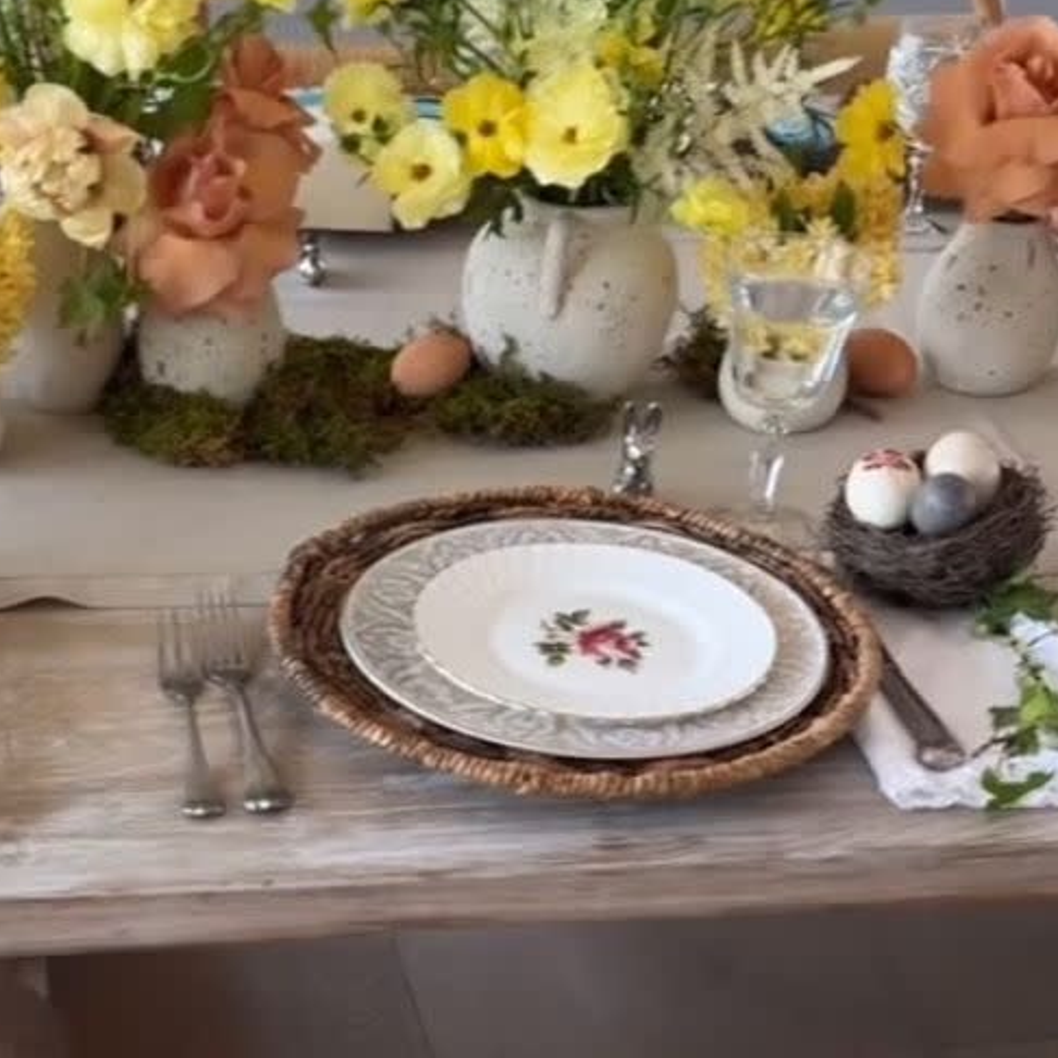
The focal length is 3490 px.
In real life, the woven rattan charger plate at (558, 773) is about 0.3 m long.
Along its longest axis, the floral patterned plate at (577, 732) measures 0.3 m.
